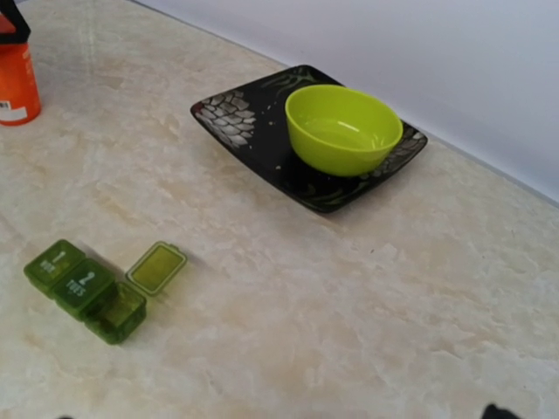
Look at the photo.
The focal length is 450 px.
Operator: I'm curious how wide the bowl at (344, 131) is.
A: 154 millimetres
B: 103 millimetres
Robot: B
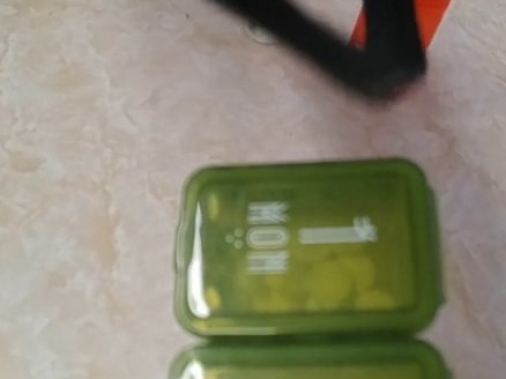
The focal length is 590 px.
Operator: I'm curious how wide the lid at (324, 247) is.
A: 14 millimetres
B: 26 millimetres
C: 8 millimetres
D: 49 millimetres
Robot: B
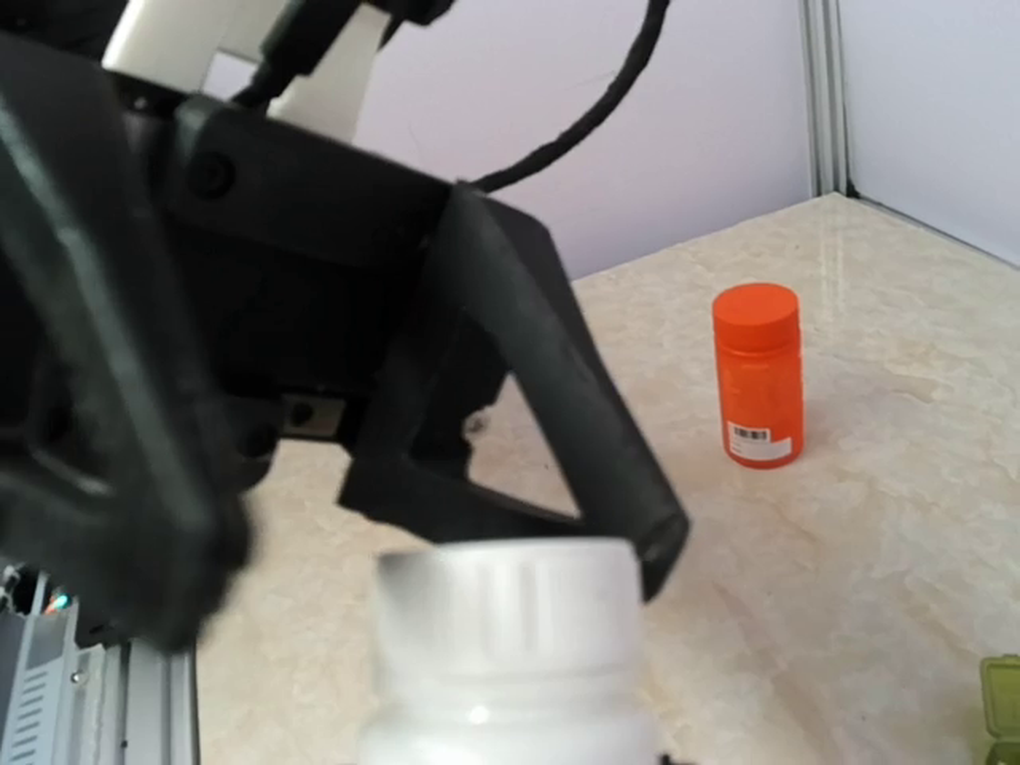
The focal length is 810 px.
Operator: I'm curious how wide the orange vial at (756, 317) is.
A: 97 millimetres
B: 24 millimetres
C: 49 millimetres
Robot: C
